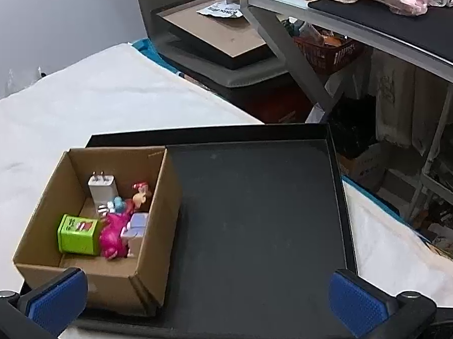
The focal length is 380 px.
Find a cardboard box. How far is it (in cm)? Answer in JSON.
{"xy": [127, 285], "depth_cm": 36.3}
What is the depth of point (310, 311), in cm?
40.2
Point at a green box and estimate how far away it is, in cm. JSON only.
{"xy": [76, 231], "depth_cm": 46.1}
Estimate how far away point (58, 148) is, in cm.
68.9
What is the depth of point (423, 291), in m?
0.38
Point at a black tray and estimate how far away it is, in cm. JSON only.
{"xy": [262, 240], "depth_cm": 48.3}
